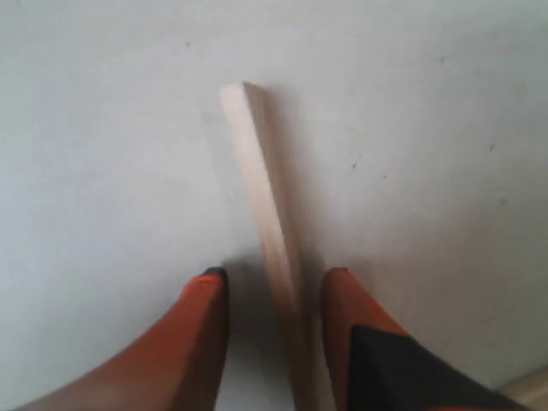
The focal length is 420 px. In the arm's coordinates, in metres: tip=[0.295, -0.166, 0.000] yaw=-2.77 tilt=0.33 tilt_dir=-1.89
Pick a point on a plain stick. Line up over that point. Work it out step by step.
Plain stick: pixel (256, 188)
Where the gripper would land: (278, 298)
Gap right in the image ≈ -0.006 m
Gap up in the image ≈ 0.031 m
Image right, in the arm's axes = (cos(yaw), sin(yaw)) = (cos(-2.77), sin(-2.77)) = (-0.932, -0.363)
Image up, in the arm's axes = (-sin(yaw), cos(yaw)) = (0.363, -0.932)
Move = gap right × image right + gap up × image up = -0.006 × (-0.932, -0.363) + 0.031 × (0.363, -0.932) = (0.017, -0.027) m
New position = tip + move = (0.295, -0.166) + (0.017, -0.027) = (0.312, -0.193) m
Length of the move = √(0.017² + (-0.027)²) = 0.032 m
Lined up to begin with (within 0.02 m)? 0.032 ≥ 0.02, so no
